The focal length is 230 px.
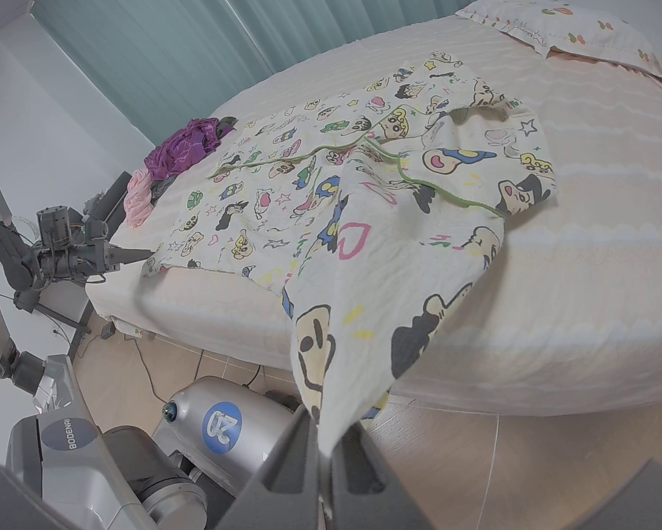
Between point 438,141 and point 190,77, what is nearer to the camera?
point 438,141

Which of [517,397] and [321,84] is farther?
[321,84]

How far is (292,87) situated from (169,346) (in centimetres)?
118.7

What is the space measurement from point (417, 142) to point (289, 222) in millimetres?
173

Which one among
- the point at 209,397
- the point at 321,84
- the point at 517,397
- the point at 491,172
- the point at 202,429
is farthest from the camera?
the point at 321,84

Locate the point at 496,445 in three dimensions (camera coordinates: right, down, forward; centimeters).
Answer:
(34.9, 36.2, 34.6)

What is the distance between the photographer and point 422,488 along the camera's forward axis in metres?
0.347

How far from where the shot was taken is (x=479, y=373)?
144 millimetres

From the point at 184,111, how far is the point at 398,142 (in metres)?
2.360

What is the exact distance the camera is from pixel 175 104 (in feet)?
5.348

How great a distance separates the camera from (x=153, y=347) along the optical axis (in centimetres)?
95.0

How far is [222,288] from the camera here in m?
0.264

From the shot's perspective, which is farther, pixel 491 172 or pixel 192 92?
pixel 192 92

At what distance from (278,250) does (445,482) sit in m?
0.551

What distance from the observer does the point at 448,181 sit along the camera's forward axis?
15.2cm

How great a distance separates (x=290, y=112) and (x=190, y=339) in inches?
21.61

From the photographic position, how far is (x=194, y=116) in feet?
5.693

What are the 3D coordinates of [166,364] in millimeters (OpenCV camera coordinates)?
(-728, 434, 844)

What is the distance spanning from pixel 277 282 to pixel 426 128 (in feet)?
0.828

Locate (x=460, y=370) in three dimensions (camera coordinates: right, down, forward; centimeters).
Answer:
(9.6, 7.5, 15.0)

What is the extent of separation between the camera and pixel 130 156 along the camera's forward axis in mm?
1860

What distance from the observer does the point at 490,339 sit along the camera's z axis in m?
0.138

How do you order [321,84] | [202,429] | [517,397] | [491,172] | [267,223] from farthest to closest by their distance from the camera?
1. [321,84]
2. [202,429]
3. [267,223]
4. [517,397]
5. [491,172]
